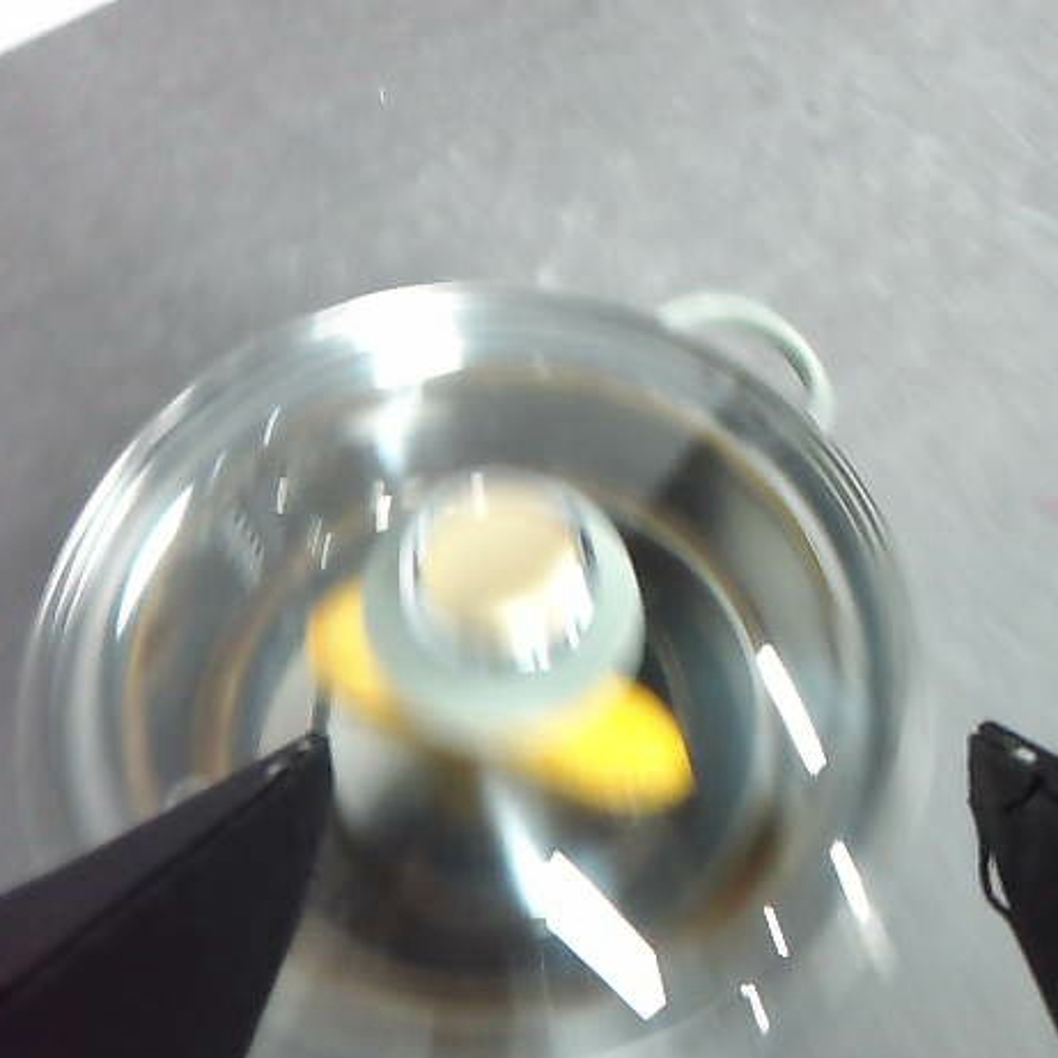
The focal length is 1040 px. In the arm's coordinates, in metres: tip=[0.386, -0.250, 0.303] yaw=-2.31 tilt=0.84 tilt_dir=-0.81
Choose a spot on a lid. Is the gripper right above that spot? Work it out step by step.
Lid: pixel (473, 689)
Going straight down, the gripper lands at: (596, 981)
Gap right in the picture ≈ -0.037 m
Gap up in the picture ≈ 0.052 m
Picture right, in the arm's axes = (cos(yaw), sin(yaw)) = (cos(-2.31), sin(-2.31)) = (-0.674, -0.739)
Picture up, in the arm's axes = (-sin(yaw), cos(yaw)) = (0.739, -0.674)
Move = gap right × picture right + gap up × picture up = -0.037 × (-0.674, -0.739) + 0.052 × (0.739, -0.674) = (0.063, -0.008) m
Goal = tip + move = (0.386, -0.250) + (0.063, -0.008) = (0.449, -0.258) m
Length of the move = √(0.063² + (-0.008)²) = 0.064 m
Lined up (within 0.02 m)? 0.064 ≥ 0.02, so no
